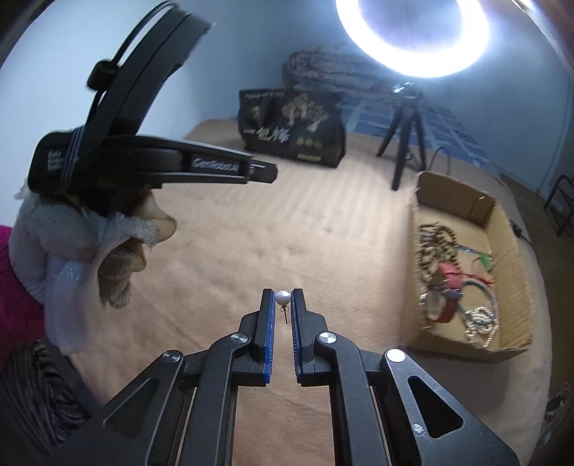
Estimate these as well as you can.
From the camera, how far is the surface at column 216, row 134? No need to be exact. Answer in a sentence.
Its depth is about 58 cm.
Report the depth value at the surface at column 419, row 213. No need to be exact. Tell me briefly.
Approximately 30 cm.
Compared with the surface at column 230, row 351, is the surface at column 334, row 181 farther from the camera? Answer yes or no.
yes
